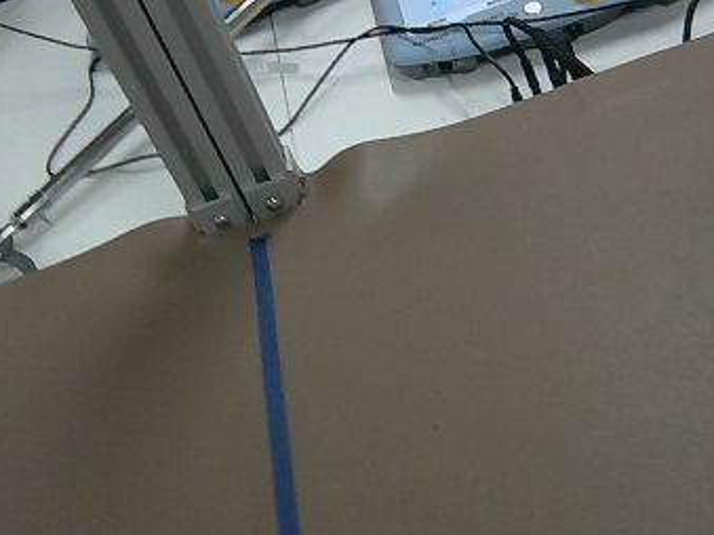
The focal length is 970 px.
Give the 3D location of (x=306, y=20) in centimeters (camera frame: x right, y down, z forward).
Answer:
(-4.3, -20.9, 81.4)

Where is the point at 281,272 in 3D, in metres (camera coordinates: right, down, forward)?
(-0.038, 0.002, 0.493)

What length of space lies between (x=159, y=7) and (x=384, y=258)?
0.529ft

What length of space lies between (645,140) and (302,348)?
20.2cm

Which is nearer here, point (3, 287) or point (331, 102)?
point (3, 287)

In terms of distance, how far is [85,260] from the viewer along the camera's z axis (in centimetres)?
53.4

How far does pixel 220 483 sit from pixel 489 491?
0.386 feet

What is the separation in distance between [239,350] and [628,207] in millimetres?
199

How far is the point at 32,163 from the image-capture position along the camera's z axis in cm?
78.4

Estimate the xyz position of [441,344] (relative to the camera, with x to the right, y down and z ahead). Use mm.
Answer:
(38, 35, 443)

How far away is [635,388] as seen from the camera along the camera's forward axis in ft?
1.330

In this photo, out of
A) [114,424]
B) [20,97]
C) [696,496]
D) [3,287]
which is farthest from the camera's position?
[20,97]

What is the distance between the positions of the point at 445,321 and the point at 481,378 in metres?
0.036

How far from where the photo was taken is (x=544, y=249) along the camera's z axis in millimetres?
460

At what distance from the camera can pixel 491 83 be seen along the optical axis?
0.711m

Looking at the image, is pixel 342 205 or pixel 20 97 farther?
pixel 20 97

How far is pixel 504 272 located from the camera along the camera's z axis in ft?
1.503

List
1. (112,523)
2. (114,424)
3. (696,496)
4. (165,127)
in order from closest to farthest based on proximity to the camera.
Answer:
(696,496) → (112,523) → (114,424) → (165,127)

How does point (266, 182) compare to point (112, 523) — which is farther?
point (266, 182)

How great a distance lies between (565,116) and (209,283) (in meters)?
0.206

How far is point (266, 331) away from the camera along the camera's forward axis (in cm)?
47.2

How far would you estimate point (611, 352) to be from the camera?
1.372 ft

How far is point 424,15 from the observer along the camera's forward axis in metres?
0.732
